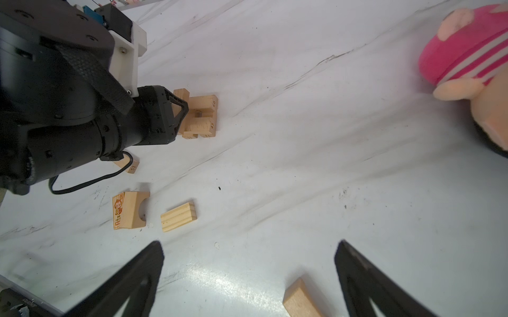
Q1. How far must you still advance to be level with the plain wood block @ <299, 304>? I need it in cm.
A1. Roughly 4.6 centimeters.

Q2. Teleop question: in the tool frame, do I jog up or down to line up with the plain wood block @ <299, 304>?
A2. Down.

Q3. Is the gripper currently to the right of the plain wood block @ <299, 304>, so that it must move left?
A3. No.

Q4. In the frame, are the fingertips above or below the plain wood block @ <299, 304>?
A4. Above.

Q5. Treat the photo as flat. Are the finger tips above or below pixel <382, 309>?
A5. Above.

